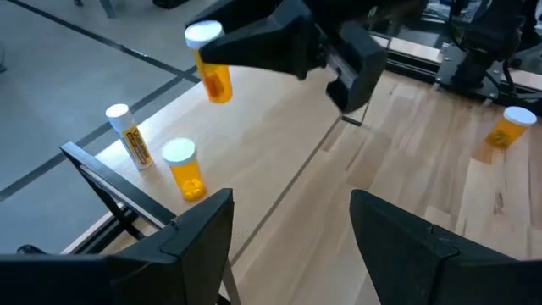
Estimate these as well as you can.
Can you tell how far the yellow-labelled bottle at (179, 153) is from the camera?
Answer: About 22.0 centimetres
Is the tool tip left of the yellow-labelled bottle at (179, 153)? (Y/N)
Answer: N
